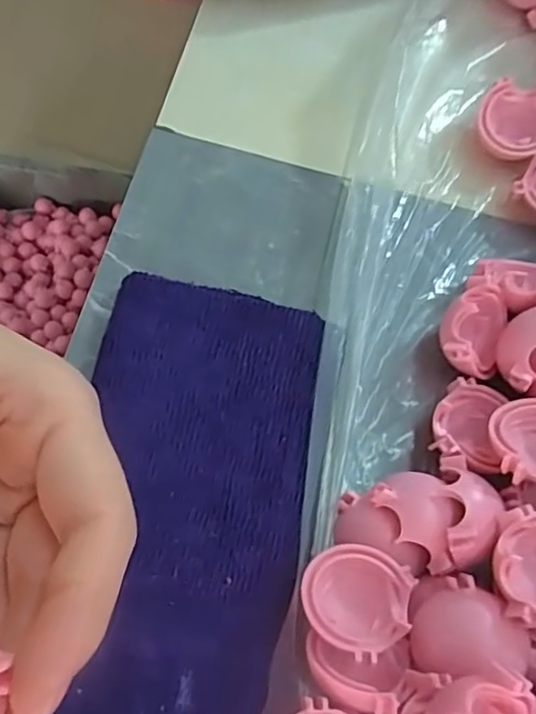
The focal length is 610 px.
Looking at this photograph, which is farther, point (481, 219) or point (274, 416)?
point (481, 219)

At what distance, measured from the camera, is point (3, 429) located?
0.137 m

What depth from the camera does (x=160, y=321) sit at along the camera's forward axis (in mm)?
203

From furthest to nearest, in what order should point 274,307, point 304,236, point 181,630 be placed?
point 304,236
point 274,307
point 181,630

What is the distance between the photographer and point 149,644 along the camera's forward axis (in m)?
0.160

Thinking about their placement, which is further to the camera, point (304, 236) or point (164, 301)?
point (304, 236)

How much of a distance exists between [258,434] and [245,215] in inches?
3.39

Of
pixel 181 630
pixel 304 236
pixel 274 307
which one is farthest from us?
pixel 304 236

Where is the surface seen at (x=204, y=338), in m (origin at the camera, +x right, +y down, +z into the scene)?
(-0.022, -0.005, 0.203)

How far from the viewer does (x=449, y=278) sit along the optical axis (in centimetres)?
23.4

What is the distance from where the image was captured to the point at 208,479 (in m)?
0.183

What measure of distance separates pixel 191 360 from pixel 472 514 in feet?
0.312

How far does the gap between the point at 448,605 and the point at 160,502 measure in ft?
0.279

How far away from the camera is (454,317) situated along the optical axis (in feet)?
0.670

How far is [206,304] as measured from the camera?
20.9 centimetres

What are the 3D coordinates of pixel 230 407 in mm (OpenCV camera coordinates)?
(-13, 17, 194)

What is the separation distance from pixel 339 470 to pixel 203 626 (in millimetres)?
66

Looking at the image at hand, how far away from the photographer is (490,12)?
11.50 inches

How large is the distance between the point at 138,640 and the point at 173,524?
0.113 feet

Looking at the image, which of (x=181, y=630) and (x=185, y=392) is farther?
(x=185, y=392)

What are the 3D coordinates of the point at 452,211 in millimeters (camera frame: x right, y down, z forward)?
(67, -52, 249)

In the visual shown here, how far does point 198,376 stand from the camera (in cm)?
19.7
